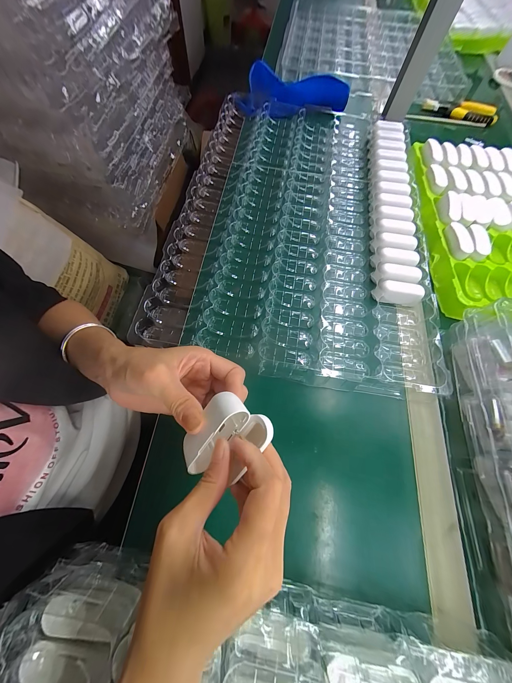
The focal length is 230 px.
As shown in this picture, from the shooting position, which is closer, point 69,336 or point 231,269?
point 69,336

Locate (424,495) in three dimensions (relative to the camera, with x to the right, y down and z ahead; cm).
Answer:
(19.4, 17.8, 27.0)

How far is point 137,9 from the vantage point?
1.947 feet

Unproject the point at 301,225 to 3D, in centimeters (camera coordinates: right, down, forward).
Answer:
(7.7, -19.8, 39.9)

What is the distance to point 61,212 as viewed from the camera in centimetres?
80.8

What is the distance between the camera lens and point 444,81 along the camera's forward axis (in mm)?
560

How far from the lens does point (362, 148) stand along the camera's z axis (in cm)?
46.4

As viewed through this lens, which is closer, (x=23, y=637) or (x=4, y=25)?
(x=23, y=637)

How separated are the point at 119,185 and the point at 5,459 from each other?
2.357 feet

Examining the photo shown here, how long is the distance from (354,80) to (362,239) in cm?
47.2

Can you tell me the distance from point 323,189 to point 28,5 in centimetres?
57.2

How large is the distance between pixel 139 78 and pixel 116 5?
0.411 feet

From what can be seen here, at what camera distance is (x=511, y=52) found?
0.60 meters

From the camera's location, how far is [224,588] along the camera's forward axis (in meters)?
0.12

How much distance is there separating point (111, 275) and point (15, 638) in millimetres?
878

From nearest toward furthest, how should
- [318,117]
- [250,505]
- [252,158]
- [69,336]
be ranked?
[250,505], [69,336], [252,158], [318,117]

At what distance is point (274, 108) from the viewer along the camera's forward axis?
49.5 centimetres

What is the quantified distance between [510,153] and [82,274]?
104.9 cm

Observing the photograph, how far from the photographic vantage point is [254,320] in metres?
0.32

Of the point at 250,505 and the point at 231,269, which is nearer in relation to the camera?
the point at 250,505

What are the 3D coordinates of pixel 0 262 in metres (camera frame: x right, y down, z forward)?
(-0.274, -0.085, 0.251)

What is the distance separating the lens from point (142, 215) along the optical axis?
2.518 ft

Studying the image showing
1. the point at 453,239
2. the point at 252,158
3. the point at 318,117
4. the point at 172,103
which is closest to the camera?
the point at 453,239
